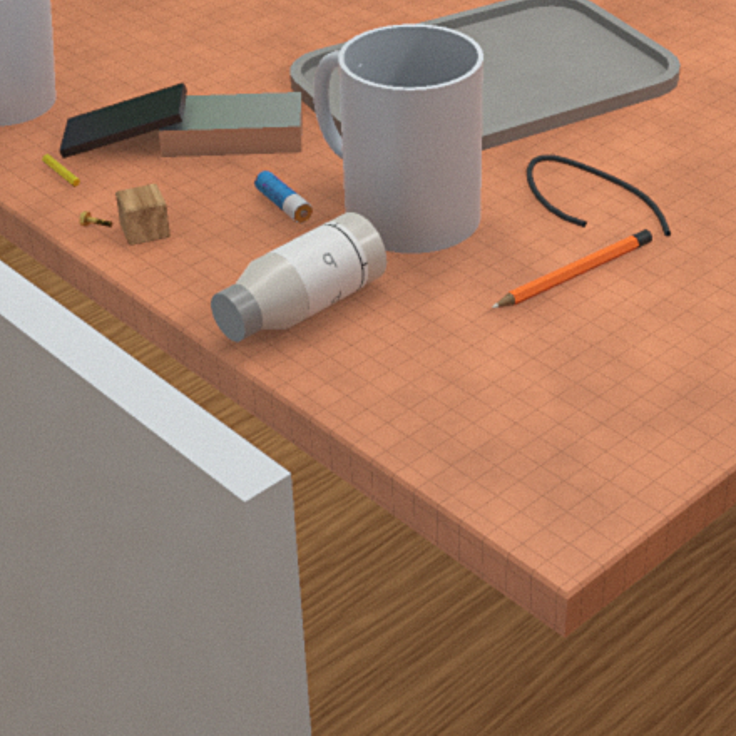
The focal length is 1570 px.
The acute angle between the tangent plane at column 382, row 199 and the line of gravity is 0°.
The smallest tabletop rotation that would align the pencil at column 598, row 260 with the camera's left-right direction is 36°.
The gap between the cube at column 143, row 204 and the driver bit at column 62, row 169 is 0.06 m.
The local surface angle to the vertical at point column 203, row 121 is 89°.
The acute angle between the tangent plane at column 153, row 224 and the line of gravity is 0°.
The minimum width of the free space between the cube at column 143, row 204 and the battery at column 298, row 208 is 0.06 m.
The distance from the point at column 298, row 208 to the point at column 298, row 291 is 0.12 m.
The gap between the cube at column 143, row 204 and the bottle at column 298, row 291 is 0.10 m.
